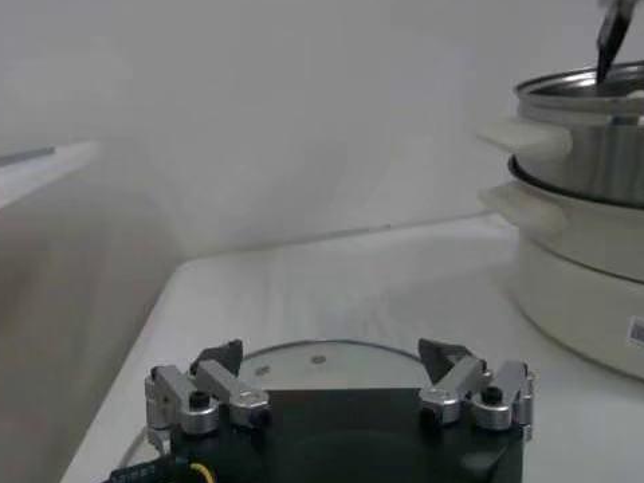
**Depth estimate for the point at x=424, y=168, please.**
Around 69.1 cm.

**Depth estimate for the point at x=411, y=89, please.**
Around 64.4 cm.

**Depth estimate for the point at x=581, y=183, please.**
Around 33.1 cm.

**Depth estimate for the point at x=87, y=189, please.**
Around 65.2 cm.

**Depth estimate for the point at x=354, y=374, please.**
Around 39.5 cm.

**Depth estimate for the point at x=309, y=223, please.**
Around 70.8 cm.

